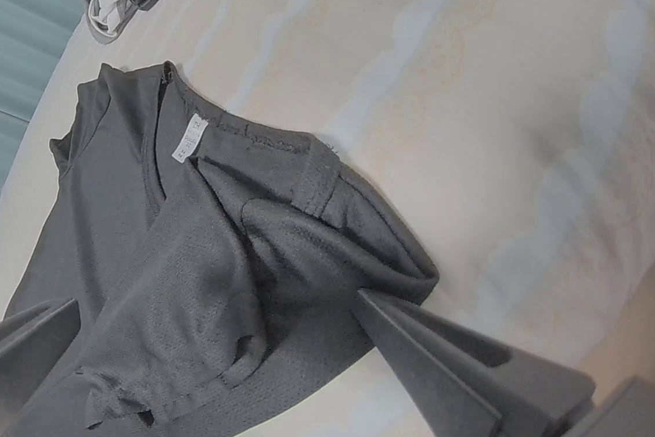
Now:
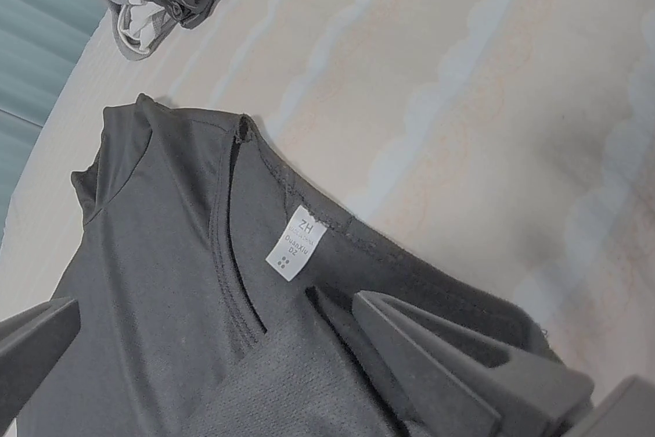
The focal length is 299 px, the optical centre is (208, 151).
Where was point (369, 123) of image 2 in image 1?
[241, 49]
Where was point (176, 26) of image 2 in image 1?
[137, 10]
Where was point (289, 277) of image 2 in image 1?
[183, 160]
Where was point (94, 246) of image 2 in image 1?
[65, 193]
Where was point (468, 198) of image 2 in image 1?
[295, 80]
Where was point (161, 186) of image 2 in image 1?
[115, 131]
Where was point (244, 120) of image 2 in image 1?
[167, 65]
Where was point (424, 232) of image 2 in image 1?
[266, 109]
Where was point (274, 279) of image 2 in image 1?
[175, 166]
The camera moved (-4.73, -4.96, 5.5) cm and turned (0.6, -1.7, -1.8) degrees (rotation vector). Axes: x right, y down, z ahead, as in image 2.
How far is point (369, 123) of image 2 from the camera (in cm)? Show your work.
In image 1: (241, 49)
Lens distortion: too large to triangulate
Estimated depth ≈ 13.2 cm
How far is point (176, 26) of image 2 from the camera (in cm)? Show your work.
In image 1: (137, 10)
Lens distortion: too large to triangulate
Estimated depth ≈ 38.4 cm
